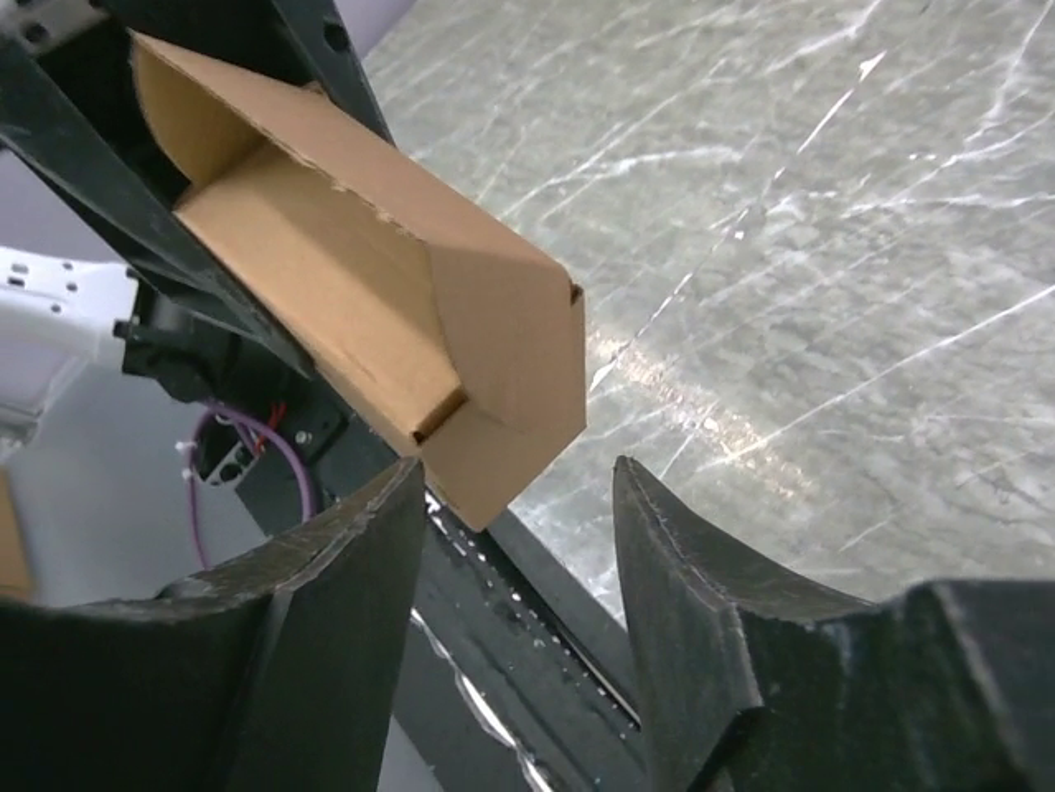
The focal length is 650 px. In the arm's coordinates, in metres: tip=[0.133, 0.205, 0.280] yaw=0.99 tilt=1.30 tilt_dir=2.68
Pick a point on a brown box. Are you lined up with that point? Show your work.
Brown box: pixel (368, 235)
Going straight down, the gripper lands at: (724, 592)
Error right in the picture ~ -0.038 m
Error up in the picture ~ 0.066 m
Picture right, in the arm's axes = (cos(yaw), sin(yaw)) = (cos(0.99), sin(0.99)) = (0.549, 0.836)
Picture up, in the arm's axes = (-sin(yaw), cos(yaw)) = (-0.836, 0.549)
Move = error right * picture right + error up * picture up = -0.038 * (0.549, 0.836) + 0.066 * (-0.836, 0.549) = (-0.076, 0.004) m
Goal = tip + move = (0.133, 0.205) + (-0.076, 0.004) = (0.057, 0.209) m
Distance to move = sqrt((-0.076)**2 + 0.004**2) = 0.076 m
Lined up (within 0.02 m)? 0.076 >= 0.02, so no
